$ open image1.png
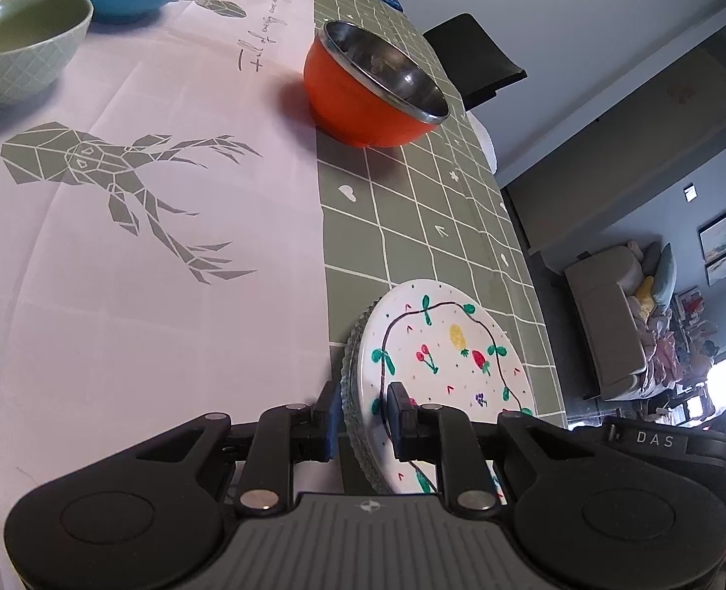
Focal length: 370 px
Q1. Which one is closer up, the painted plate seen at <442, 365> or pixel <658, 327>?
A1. The painted plate seen at <442, 365>

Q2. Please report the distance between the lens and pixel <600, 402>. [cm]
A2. 221 cm

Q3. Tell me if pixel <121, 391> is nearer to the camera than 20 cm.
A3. Yes

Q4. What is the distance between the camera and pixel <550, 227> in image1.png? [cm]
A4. 234 cm

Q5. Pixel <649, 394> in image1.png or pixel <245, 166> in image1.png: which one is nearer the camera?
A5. Pixel <245, 166> in image1.png

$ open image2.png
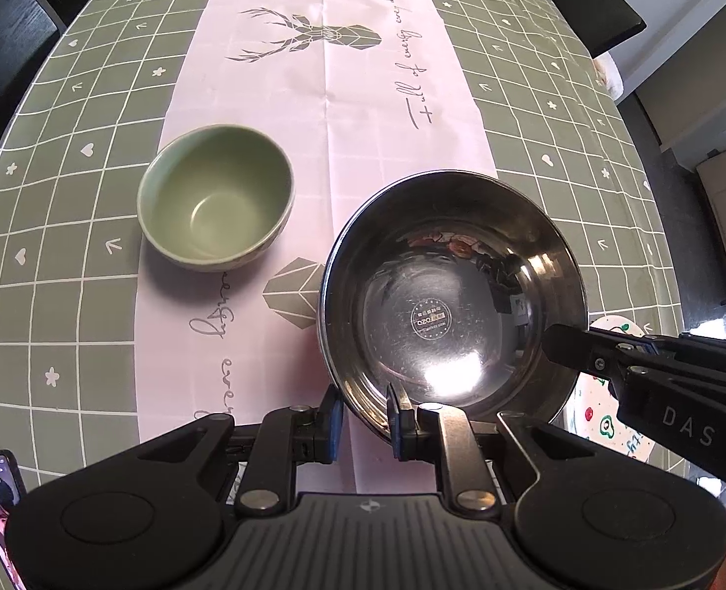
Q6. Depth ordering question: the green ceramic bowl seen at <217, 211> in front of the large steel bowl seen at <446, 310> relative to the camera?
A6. No

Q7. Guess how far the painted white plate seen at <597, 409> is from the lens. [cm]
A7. 25 cm

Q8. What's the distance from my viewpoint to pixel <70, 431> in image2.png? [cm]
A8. 19 cm

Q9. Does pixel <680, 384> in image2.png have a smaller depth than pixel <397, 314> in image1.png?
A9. Yes

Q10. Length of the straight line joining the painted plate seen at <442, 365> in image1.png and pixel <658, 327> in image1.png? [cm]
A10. 337 cm

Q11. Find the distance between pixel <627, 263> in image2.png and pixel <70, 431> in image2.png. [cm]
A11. 53 cm

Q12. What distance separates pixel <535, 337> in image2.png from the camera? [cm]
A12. 18 cm

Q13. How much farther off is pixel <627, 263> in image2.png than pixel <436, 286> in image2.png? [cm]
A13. 15 cm

